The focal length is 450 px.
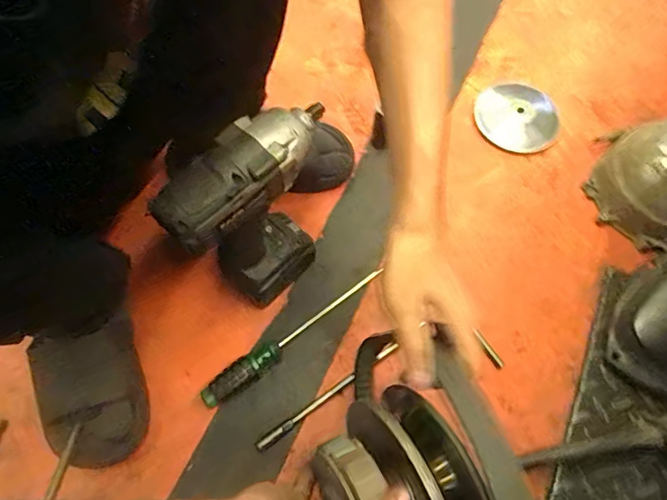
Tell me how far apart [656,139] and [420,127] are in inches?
17.57

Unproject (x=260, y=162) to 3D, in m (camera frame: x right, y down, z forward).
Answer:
(-0.062, -0.075, 0.388)

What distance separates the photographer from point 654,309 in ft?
1.803

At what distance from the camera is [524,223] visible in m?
0.670

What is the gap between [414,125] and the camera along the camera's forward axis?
1.129 feet

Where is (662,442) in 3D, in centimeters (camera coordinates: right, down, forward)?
(38.4, 22.4, 52.7)

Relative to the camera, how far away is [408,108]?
34.4 centimetres

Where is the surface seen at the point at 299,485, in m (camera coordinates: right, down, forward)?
(-0.028, 0.194, 0.375)

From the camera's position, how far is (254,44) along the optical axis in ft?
1.457

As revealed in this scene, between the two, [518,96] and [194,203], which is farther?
[518,96]

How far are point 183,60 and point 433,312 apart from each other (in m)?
0.333

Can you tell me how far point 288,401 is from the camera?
553mm

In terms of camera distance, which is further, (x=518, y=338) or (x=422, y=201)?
(x=518, y=338)

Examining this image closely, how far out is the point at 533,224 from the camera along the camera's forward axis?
66.8 centimetres

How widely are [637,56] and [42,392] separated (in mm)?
1044

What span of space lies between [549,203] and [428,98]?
0.418 metres

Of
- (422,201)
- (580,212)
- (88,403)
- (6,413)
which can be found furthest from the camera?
(580,212)

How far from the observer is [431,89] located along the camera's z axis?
1.129 feet

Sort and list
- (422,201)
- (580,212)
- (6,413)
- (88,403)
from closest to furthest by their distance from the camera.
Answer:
(422,201), (88,403), (6,413), (580,212)

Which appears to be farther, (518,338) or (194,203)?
(518,338)

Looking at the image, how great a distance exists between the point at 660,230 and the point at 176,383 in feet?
2.149

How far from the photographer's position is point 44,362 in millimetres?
500

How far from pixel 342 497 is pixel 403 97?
29.7 centimetres
